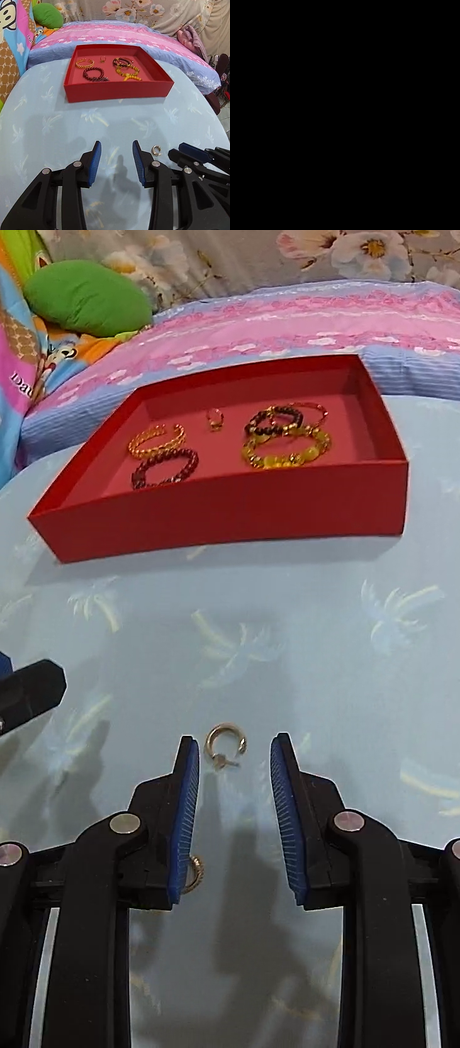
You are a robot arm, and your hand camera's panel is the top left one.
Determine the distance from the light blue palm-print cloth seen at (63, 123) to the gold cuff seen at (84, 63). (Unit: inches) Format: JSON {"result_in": 8.9}
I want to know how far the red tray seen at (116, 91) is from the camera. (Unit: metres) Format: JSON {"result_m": 0.215}
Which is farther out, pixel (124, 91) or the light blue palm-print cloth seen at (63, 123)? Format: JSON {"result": "pixel (124, 91)"}
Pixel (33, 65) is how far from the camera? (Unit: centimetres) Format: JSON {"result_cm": 35.0}
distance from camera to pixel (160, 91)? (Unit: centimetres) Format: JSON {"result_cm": 23.7}
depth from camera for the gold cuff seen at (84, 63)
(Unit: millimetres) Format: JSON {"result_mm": 318}
